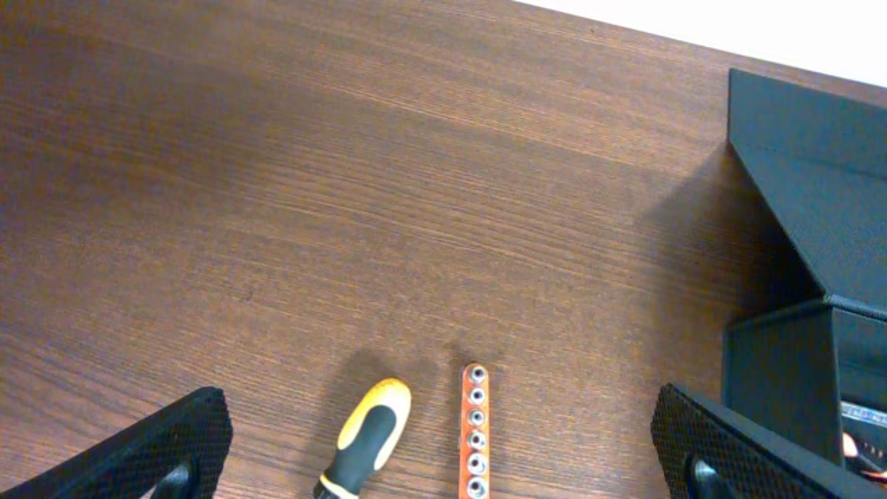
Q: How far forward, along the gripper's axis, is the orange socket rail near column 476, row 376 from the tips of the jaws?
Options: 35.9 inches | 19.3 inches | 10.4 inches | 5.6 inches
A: 5.6 inches
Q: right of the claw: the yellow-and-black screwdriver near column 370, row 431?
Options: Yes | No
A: No
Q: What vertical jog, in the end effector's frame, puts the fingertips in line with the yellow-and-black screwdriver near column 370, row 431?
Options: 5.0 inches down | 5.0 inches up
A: 5.0 inches down
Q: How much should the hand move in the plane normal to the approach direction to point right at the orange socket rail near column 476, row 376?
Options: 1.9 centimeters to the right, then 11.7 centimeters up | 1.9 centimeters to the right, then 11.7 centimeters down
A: 1.9 centimeters to the right, then 11.7 centimeters down
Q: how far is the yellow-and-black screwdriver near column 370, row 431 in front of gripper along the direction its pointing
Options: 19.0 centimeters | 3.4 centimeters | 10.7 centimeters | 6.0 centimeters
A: 10.7 centimeters
